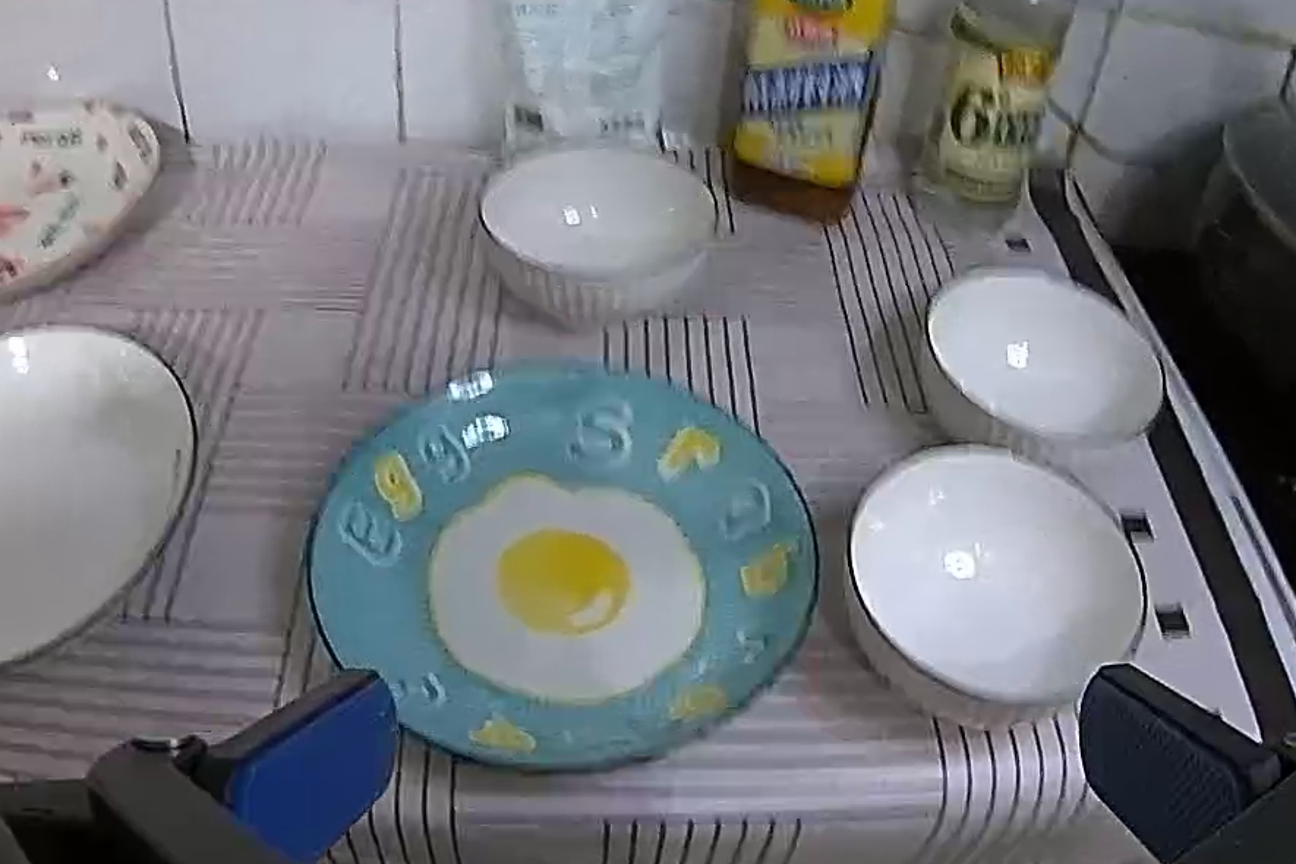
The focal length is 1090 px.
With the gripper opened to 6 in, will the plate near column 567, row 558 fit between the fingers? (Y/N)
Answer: N.
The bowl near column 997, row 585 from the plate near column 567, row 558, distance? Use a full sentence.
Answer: The bowl near column 997, row 585 and the plate near column 567, row 558 sit about 0.180 m from each other.
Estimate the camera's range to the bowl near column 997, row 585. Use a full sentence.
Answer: From the viewpoint of this photo, the bowl near column 997, row 585 is 0.447 m away.
